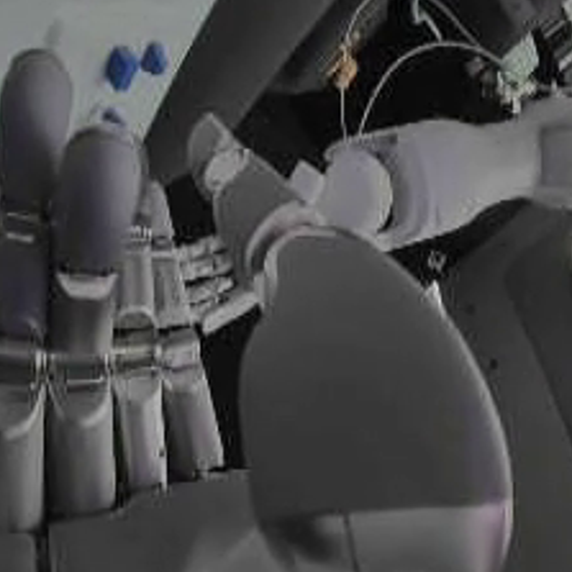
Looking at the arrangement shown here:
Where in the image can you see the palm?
(132, 537)

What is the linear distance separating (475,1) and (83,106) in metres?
1.233

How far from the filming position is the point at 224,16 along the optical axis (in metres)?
0.309

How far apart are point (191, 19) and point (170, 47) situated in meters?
0.027

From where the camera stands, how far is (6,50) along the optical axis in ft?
0.387

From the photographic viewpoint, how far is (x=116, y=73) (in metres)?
0.191

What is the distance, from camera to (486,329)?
220.4 cm

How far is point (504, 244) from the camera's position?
2.408 meters

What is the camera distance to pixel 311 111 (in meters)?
2.939

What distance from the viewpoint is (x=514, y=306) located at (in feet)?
6.871

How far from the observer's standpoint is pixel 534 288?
201.0 cm

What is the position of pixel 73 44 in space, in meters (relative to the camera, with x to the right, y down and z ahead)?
(-0.122, -0.116, 0.158)

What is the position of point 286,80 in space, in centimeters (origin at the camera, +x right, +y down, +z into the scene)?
(1.7, -69.2, 136.7)
